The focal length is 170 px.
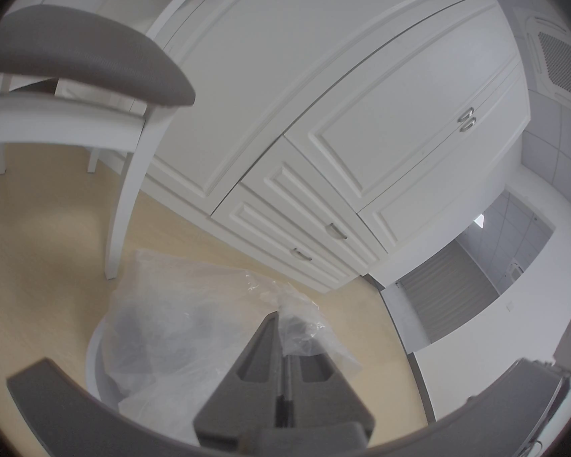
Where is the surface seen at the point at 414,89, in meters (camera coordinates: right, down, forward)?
(0.392, -0.417, 0.354)

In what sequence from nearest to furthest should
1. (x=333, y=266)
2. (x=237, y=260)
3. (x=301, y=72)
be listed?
(x=301, y=72) → (x=237, y=260) → (x=333, y=266)

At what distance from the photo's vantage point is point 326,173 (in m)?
0.521

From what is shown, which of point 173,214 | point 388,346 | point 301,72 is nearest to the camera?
point 301,72

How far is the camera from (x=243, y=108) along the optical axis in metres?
0.382

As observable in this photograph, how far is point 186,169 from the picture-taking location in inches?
18.37

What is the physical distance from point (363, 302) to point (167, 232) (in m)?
1.635

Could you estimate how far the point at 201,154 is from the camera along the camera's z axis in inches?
17.57

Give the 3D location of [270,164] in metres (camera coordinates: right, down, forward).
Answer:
(-0.044, -0.186, 0.481)

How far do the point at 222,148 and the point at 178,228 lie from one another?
31.4 centimetres

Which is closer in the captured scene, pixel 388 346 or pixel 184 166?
pixel 184 166

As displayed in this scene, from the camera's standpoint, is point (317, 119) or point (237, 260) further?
point (237, 260)

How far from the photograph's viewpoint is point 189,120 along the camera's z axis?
380 millimetres

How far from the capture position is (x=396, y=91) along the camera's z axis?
0.364 m

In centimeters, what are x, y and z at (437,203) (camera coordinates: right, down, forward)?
(70.5, -11.4, 64.2)

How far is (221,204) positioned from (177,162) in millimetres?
196

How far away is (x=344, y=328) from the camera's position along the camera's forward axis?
3.084ft

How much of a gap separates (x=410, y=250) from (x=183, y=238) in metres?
2.226

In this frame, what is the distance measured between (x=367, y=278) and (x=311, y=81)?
2.180m

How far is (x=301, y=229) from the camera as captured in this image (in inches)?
25.69

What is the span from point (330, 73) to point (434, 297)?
7.028 metres

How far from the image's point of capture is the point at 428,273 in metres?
5.093
